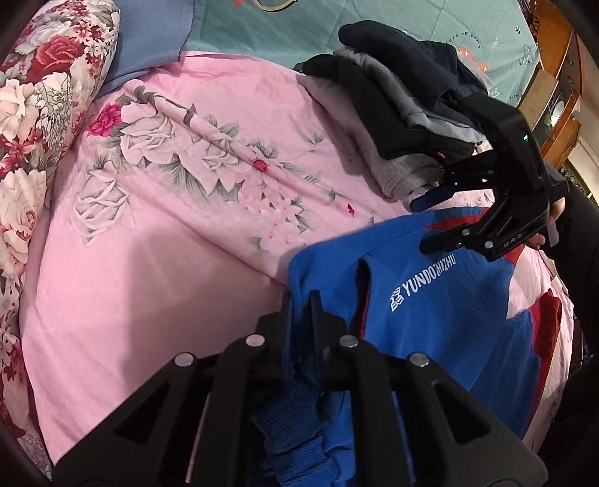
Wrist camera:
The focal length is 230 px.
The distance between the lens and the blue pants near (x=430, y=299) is 17.3 centimeters.
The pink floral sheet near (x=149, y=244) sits 13.4 centimeters from the camera.
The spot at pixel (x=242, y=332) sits 12.8 centimeters from the camera.
